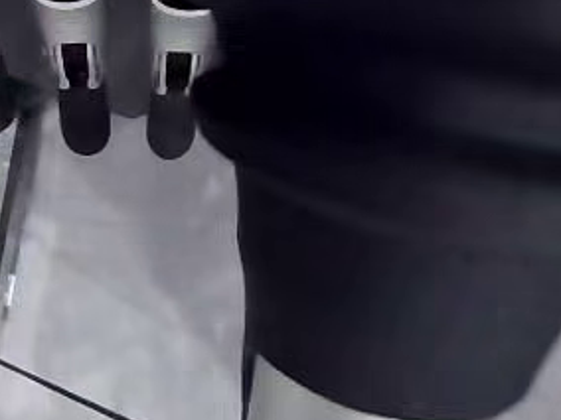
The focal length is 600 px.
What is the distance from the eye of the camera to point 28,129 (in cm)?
63.9

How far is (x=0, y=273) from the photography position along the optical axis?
613 millimetres

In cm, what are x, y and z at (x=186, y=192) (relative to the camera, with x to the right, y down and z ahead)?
(-6.6, -1.3, 40.4)

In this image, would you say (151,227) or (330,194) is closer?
(330,194)

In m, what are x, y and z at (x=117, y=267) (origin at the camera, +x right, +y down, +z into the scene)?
(-0.132, 0.046, 0.463)

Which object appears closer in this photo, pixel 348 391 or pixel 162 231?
pixel 348 391

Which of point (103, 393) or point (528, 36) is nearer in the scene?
point (528, 36)

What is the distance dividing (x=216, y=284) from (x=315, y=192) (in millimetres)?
294

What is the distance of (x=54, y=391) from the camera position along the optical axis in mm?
518

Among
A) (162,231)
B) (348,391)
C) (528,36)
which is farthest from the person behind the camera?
(162,231)

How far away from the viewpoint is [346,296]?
2.89 inches

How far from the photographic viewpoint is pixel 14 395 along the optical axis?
1.919ft

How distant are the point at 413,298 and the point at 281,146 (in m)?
0.023

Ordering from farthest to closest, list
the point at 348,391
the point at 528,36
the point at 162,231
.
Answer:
the point at 162,231 > the point at 348,391 > the point at 528,36

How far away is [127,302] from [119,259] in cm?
4.1

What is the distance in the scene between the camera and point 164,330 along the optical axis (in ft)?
1.292

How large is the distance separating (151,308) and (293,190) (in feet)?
1.178

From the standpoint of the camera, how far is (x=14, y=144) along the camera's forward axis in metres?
0.628

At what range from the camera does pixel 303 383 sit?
7.8 cm

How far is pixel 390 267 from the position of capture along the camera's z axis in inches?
2.68

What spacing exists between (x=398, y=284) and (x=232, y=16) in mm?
36

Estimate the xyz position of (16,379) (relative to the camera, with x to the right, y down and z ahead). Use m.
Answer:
(-0.278, 0.178, 0.587)
